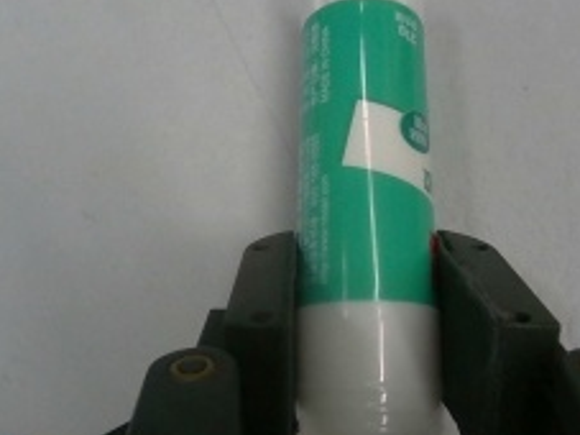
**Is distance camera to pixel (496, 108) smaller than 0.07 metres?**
No

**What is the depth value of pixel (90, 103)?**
Roughly 0.127 metres

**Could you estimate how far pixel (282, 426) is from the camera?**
Roughly 0.070 metres

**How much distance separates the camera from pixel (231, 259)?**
Roughly 0.118 metres

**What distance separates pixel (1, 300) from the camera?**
Roughly 0.117 metres

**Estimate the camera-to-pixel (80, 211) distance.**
Roughly 0.121 metres

